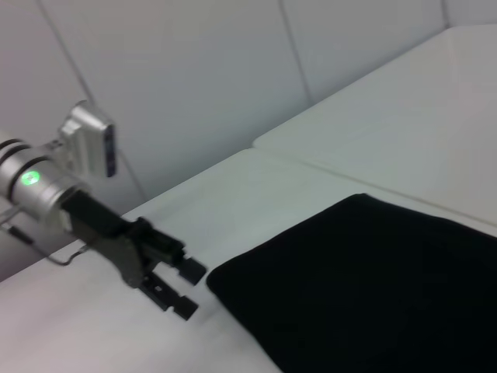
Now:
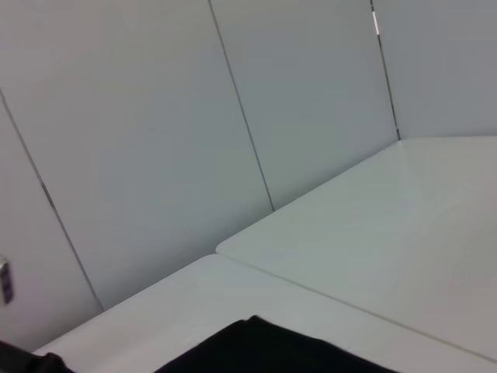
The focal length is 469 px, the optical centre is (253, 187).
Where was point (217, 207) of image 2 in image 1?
[253, 102]
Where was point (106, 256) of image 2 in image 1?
[147, 150]
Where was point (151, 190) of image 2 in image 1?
[186, 84]
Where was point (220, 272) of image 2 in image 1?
[257, 164]
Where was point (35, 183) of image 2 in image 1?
[74, 76]
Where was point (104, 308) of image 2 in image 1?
[148, 198]
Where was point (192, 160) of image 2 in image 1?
[227, 52]
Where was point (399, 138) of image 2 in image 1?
[447, 26]
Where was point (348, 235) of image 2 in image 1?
[387, 127]
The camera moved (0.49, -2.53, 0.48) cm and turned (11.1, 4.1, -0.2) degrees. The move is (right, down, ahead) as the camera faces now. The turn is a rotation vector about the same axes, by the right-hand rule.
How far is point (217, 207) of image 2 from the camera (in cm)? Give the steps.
Same point in image 1: (253, 102)
Lens distortion: small
With the camera's turn undone = (253, 102) rotated by (-11.1, -4.1, 0.2) degrees = (220, 194)
Disparity in y = 194 - 207 = -13 px
Pixels from centre = 194 - 187 = 7 px
Depth = (focal length * move down - pixels from centre * move ahead) / disparity = (469 * (-2.53) - 7 * 0.48) / (-13) = (-1186.57 - 3.36) / (-13) = -1189.93 / (-13) = 91.5 cm
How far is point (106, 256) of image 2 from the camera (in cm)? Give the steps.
Same point in image 1: (147, 150)
Lens distortion: small
With the camera's turn undone = (147, 150) rotated by (-11.1, -4.1, 0.2) degrees = (111, 241)
Disparity in y = 241 - 256 = -15 px
Pixels from centre = 241 - 187 = 54 px
Depth = (focal length * move down - pixels from centre * move ahead) / disparity = (469 * (-2.53) - 54 * 0.48) / (-15) = (-1186.57 - 25.92) / (-15) = -1212.49 / (-15) = 80.8 cm
